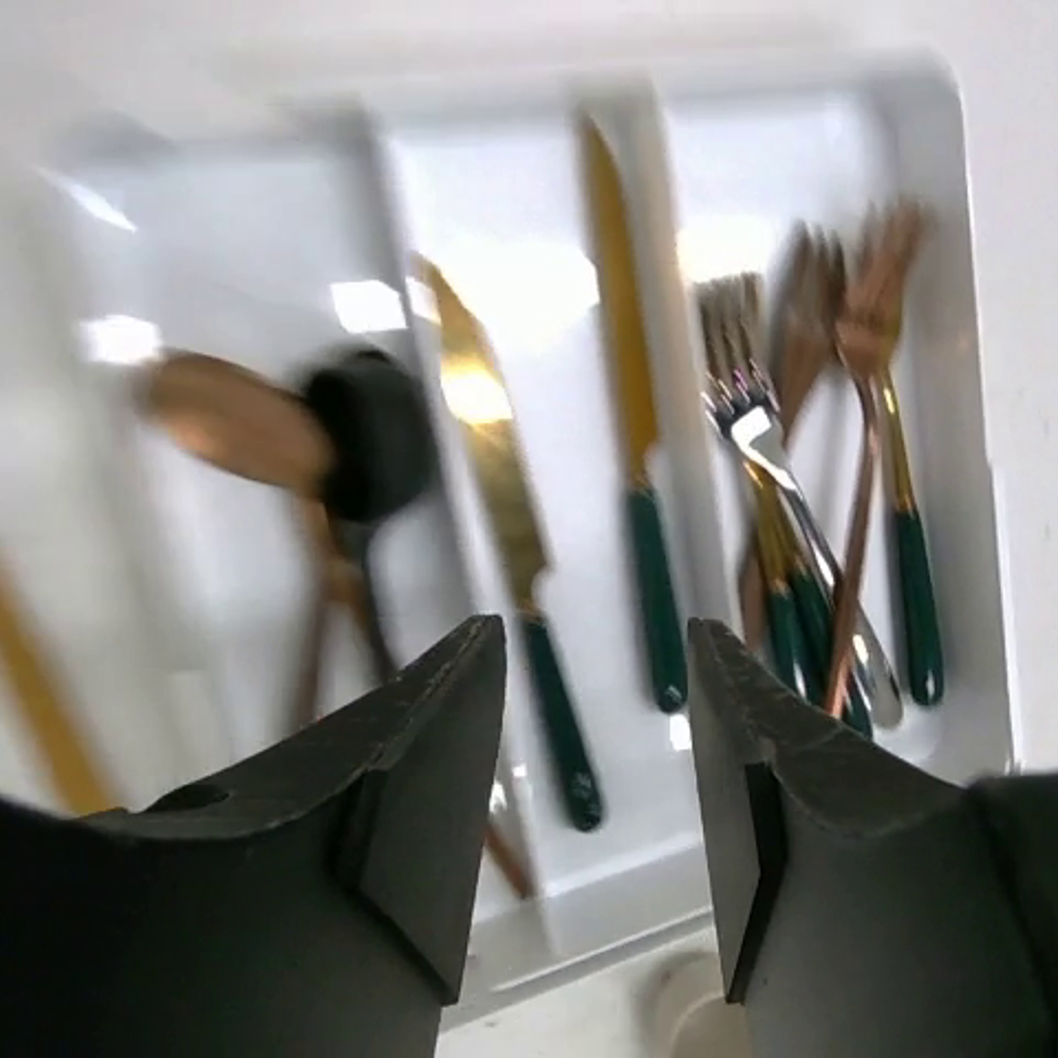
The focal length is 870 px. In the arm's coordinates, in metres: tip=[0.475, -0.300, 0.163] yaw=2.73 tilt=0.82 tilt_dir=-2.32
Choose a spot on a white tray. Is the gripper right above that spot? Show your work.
White tray: pixel (247, 252)
Spot straight below the gripper: (460, 542)
Offset right in the picture ≈ -0.059 m
Offset up in the picture ≈ 0.087 m
Picture right, in the arm's axes = (cos(yaw), sin(yaw)) = (cos(2.73), sin(2.73)) = (-0.916, 0.400)
Picture up, in the arm's axes = (-sin(yaw), cos(yaw)) = (-0.400, -0.916)
Move = offset right × picture right + offset up × picture up = -0.059 × (-0.916, 0.400) + 0.087 × (-0.400, -0.916) = (0.019, -0.103) m
Goal = tip + move = (0.475, -0.300) + (0.019, -0.103) = (0.494, -0.403) m
Length of the move = √(0.019² + (-0.103)²) = 0.105 m
Lined up (within 0.02 m)? 0.105 ≥ 0.02, so no
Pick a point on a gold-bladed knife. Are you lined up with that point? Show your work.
Gold-bladed knife: pixel (472, 384)
Spot straight below the gripper: (460, 542)
Offset right in the picture ≈ 0.005 m
Offset up in the picture ≈ 0.050 m
Picture right, in the arm's axes = (cos(yaw), sin(yaw)) = (cos(2.73), sin(2.73)) = (-0.916, 0.400)
Picture up, in the arm's axes = (-sin(yaw), cos(yaw)) = (-0.400, -0.916)
Move = offset right × picture right + offset up × picture up = 0.005 × (-0.916, 0.400) + 0.050 × (-0.400, -0.916) = (-0.025, -0.044) m
Goal = tip + move = (0.475, -0.300) + (-0.025, -0.044) = (0.450, -0.344) m
Length of the move = √((-0.025)² + (-0.044)²) = 0.051 m
Lined up (within 0.02 m)? 0.051 ≥ 0.02, so no
